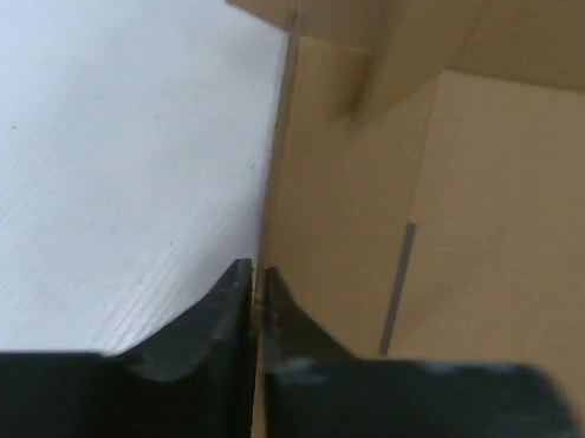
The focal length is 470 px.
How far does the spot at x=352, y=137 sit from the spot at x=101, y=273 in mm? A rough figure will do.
135 millimetres

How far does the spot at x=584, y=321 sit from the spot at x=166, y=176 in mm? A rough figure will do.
221 millimetres

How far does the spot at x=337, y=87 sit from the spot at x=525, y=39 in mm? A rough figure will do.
84 millimetres

